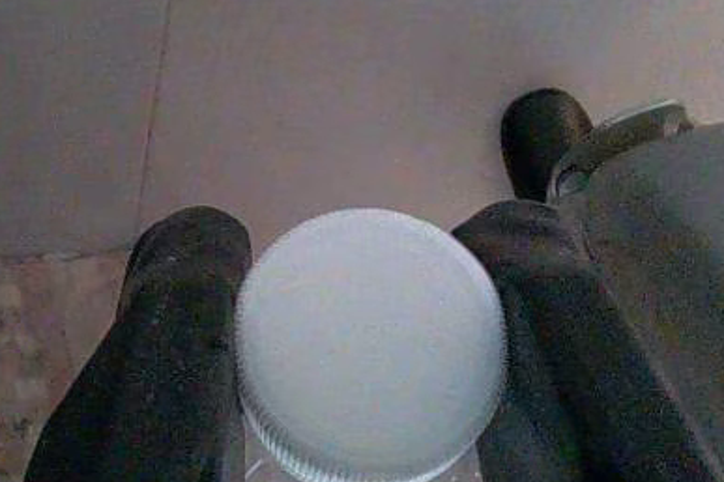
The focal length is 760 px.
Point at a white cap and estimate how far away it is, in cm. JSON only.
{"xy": [371, 335], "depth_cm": 7.7}
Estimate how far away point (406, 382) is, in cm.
7.5
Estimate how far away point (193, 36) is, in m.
0.68
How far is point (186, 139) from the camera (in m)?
0.70
